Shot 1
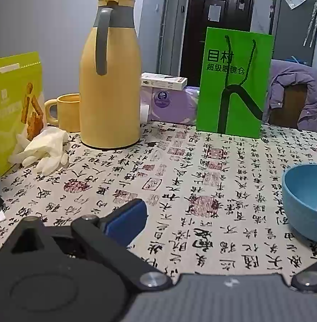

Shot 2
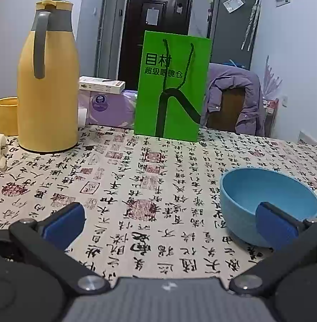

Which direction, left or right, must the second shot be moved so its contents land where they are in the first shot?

right

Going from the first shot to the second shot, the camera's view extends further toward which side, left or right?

right

